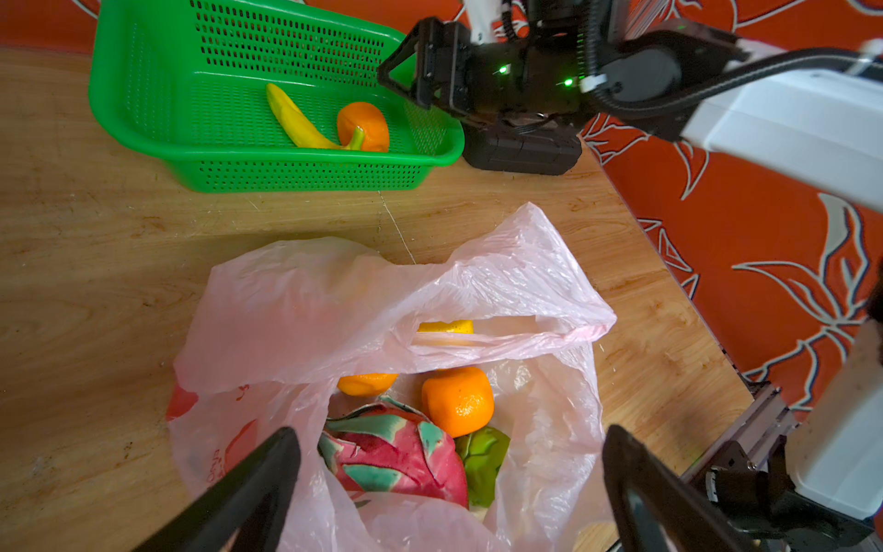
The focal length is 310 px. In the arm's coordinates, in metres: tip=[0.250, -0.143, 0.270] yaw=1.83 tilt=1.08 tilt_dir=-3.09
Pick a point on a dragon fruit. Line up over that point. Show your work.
Dragon fruit: pixel (384, 451)
Where the gripper would land: (361, 468)
Error right in the picture: about 0.016 m
Error up in the picture: about 0.010 m
Picture right, in the arm's axes = (cos(yaw), sin(yaw)) = (cos(1.83), sin(1.83)) = (-0.256, 0.967)
Picture up, in the arm's axes = (-sin(yaw), cos(yaw)) = (-0.967, -0.256)
Move = error right * picture right + error up * picture up = 0.016 * (-0.256, 0.967) + 0.010 * (-0.967, -0.256) = (-0.014, 0.013) m
Goal = tip + move = (0.250, -0.143) + (-0.014, 0.013) = (0.236, -0.130) m
Distance to move = sqrt((-0.014)^2 + 0.013^2) = 0.019 m
Lined up already (within 0.02 m)? 0.019 < 0.02, so yes
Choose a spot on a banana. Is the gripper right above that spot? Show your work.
Banana: pixel (301, 131)
Where the gripper would land: (361, 468)
Error right in the picture: about -0.125 m
Error up in the picture: about 0.360 m
Picture right, in the arm's axes = (cos(yaw), sin(yaw)) = (cos(1.83), sin(1.83)) = (-0.256, 0.967)
Picture up, in the arm's axes = (-sin(yaw), cos(yaw)) = (-0.967, -0.256)
Move = error right * picture right + error up * picture up = -0.125 * (-0.256, 0.967) + 0.360 * (-0.967, -0.256) = (-0.316, -0.213) m
Goal = tip + move = (0.250, -0.143) + (-0.316, -0.213) = (-0.066, -0.356) m
Distance to move = sqrt((-0.316)^2 + (-0.213)^2) = 0.381 m
Lined up (within 0.02 m)? 0.381 >= 0.02, so no
